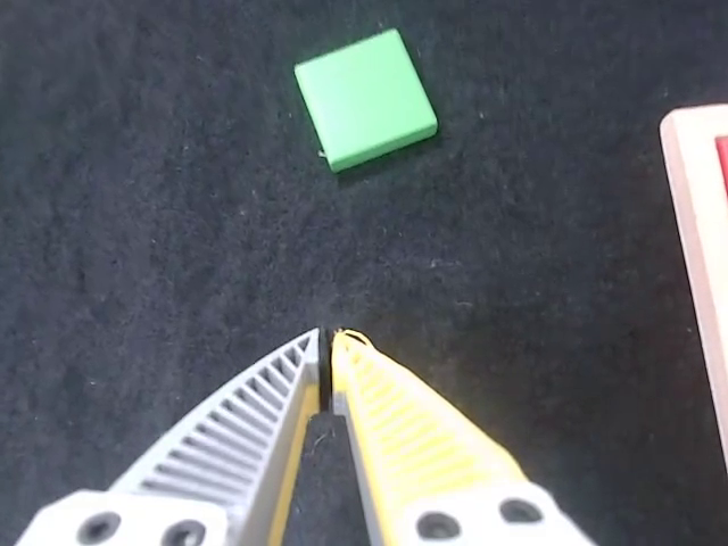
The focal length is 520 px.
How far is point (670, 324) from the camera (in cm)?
14.4
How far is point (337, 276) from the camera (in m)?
0.15
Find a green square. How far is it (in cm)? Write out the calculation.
Position in the image: (364, 100)
Edges: (312, 120), (420, 79)
Apparent span = √((420 - 312)² + (120 - 79)²) = 116 px
Physical span ≈ 3.5 cm
Distance = focal length × physical span / apparent span = 520 × 3.5 / 116 = 15.7 cm
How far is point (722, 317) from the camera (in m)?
0.14
